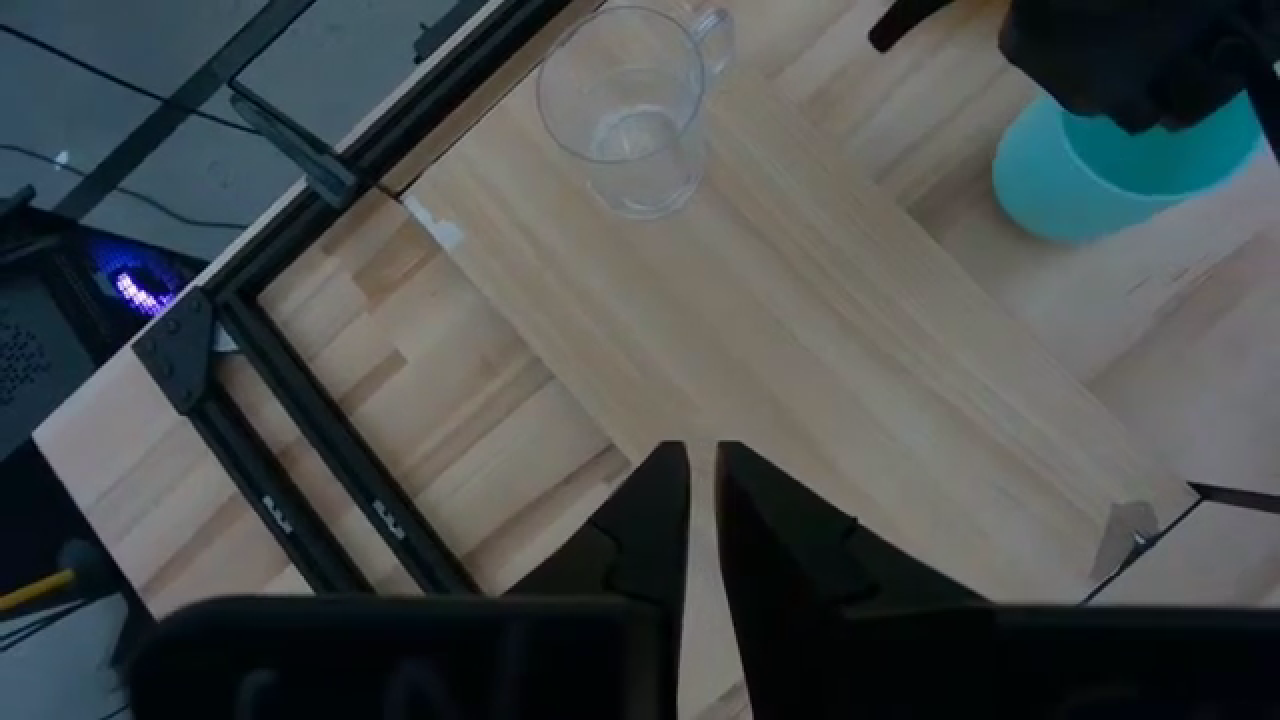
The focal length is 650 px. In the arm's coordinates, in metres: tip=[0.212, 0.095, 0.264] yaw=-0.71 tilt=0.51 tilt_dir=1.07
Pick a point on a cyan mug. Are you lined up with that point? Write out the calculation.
Cyan mug: pixel (1087, 179)
Spot straight below the gripper: (717, 469)
Gap right in the picture ≈ 0.169 m
Gap up in the picture ≈ 0.130 m
Picture right, in the arm's axes = (cos(yaw), sin(yaw)) = (cos(-0.71), sin(-0.71)) = (0.758, -0.652)
Picture up, in the arm's axes = (-sin(yaw), cos(yaw)) = (0.652, 0.758)
Move = gap right × picture right + gap up × picture up = 0.169 × (0.758, -0.652) + 0.130 × (0.652, 0.758) = (0.213, -0.012) m
Target = tip + move = (0.212, 0.095) + (0.213, -0.012) = (0.425, 0.083) m
Distance to move = √(0.213² + (-0.012)²) = 0.213 m
Lined up (within 0.02 m)? 0.213 ≥ 0.02, so no
